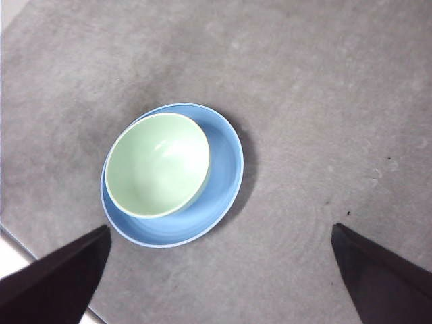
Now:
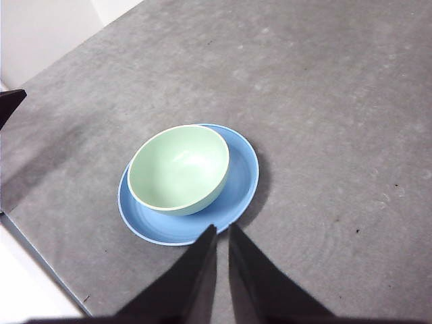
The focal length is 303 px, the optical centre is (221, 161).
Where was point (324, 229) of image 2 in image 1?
[314, 214]
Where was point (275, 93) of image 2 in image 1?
[255, 51]
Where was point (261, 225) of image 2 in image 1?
[251, 213]
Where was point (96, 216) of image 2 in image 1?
[84, 215]
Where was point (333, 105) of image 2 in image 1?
[320, 63]
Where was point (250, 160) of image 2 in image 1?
[234, 144]
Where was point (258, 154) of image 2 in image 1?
[242, 132]
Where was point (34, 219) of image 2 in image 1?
[25, 223]
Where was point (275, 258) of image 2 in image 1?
[267, 248]
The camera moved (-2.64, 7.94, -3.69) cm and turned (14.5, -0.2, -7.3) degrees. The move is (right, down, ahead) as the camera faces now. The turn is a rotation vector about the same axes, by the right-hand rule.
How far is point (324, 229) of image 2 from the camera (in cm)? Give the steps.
In image 1: (314, 214)
Lens distortion: small
Corrected for the turn = (314, 214) rotated by (-14.5, 0.2, 7.3) degrees = (310, 312)
Disparity in y = 312 − 229 = 83 px
Pixels from centre = 312 − 161 = 151 px
Depth = (focal length × move down − pixels from centre × move ahead) / disparity = (303 × 7.94 − 151 × (-3.69)) / 83 = (2405.82 − (-557.19)) / 83 = 2963.01 / 83 = 35.7 cm
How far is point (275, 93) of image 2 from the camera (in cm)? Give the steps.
In image 1: (255, 51)
Lens distortion: small
Corrected for the turn = (255, 51) rotated by (-14.5, 0.2, 7.3) degrees = (262, 137)
Disparity in y = 137 − 93 = 44 px
Pixels from centre = 137 − 161 = -24 px
Depth = (focal length × move down − pixels from centre × move ahead) / disparity = (303 × 7.94 − (-24) × (-3.69)) / 44 = (2405.82 − 88.56) / 44 = 2317.26 / 44 = 52.7 cm
